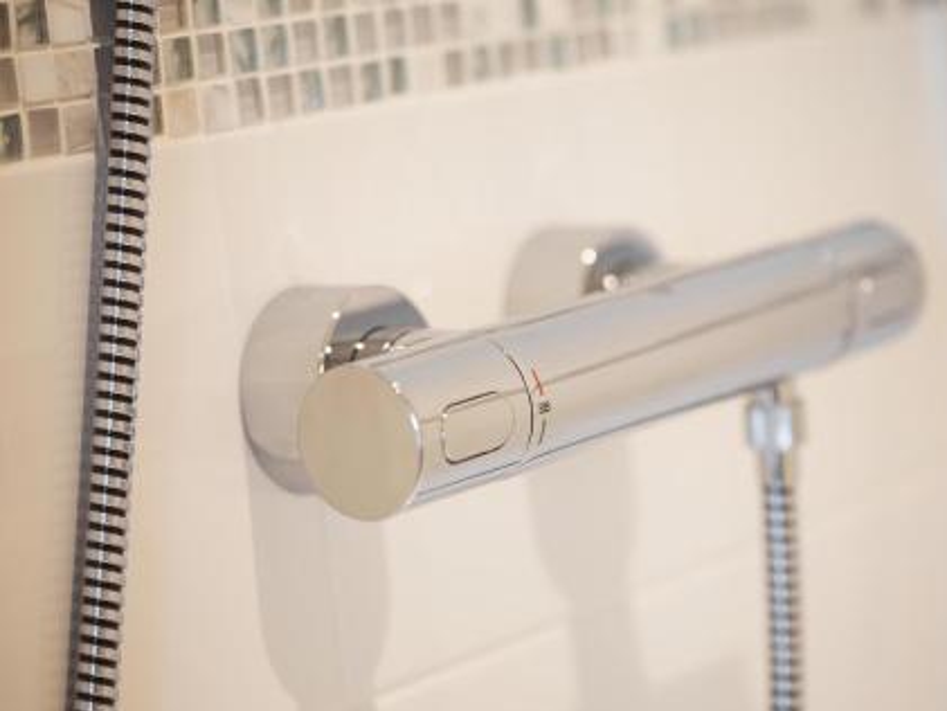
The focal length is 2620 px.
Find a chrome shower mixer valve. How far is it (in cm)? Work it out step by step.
Location: (552, 358)
Edges: (248, 426), (916, 277)
Size in the image = sqrt((916 - 248)**2 + (426 - 277)**2) = 684 px
Real size ~ 25.3 cm
Distance from the camera = focal length * real size / size in the image = 2620 * 25.3 / 684 = 96.9 cm
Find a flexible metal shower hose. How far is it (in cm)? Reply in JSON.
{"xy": [783, 610], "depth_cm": 109.4}
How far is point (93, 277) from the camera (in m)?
0.94
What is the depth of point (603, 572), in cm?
113.1
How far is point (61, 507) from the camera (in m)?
0.93
